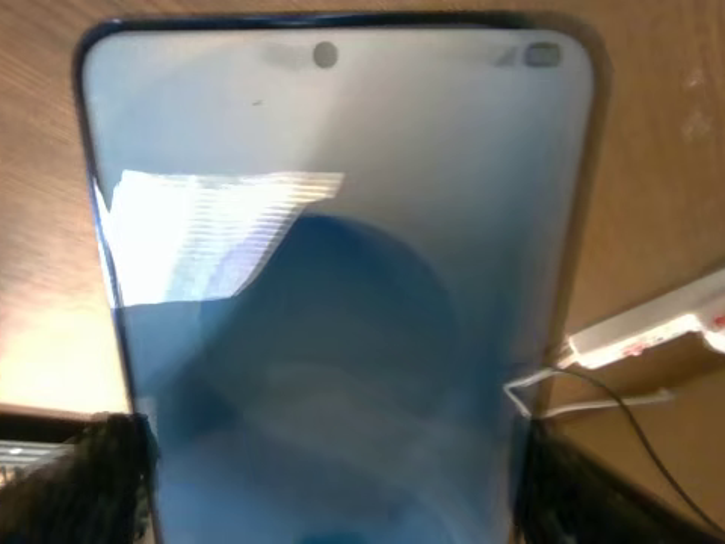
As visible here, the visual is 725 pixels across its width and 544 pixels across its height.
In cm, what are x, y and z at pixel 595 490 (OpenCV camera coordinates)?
(3.3, 3.1, 7.1)

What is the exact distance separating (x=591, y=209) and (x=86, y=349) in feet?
1.095

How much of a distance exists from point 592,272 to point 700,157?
114 millimetres

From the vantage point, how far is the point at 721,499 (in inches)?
27.25

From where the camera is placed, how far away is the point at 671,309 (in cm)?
44.0

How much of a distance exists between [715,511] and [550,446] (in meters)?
0.814

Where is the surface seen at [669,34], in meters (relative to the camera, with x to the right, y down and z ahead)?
(0.129, -0.100, 0.210)

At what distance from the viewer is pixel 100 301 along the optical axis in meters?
0.273

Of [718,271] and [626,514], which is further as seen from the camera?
[718,271]

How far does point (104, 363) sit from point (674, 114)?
374 millimetres

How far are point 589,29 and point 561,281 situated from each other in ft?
0.707

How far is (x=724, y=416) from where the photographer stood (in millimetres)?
728

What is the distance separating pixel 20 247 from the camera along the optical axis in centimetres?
22.5

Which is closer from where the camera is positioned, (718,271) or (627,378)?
(718,271)

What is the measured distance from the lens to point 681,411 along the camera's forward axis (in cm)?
76.1

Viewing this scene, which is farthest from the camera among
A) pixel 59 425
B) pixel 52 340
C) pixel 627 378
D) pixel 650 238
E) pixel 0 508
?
pixel 627 378

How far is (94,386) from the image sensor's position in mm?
357

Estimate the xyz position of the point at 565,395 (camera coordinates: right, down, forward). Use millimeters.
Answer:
(270, 164, 663)

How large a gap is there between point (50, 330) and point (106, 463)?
258 millimetres

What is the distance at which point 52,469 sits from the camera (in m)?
0.068

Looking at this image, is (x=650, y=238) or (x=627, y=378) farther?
(x=627, y=378)

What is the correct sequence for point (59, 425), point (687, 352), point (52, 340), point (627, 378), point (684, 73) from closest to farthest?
point (684, 73) < point (52, 340) < point (59, 425) < point (687, 352) < point (627, 378)

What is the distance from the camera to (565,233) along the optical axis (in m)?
0.324
